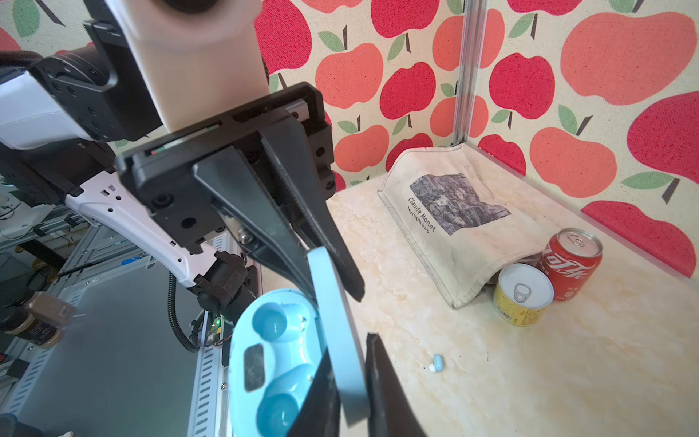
Relative to my fingertips, how far to the side is the yellow can? Tell me briefly. Approximately 26.5 cm right.
How far should you strafe to line up with the light blue charging case near (265,351)? Tell me briefly. Estimate: 3.3 cm left.
tcp to the yellow can along the approach axis, how far
Tell me briefly. Roughly 22.4 cm ahead of the tips.
Compute the depth of the light blue charging case near (265,351) in camera coordinates. Tell me briefly. It's 9.4 cm away.
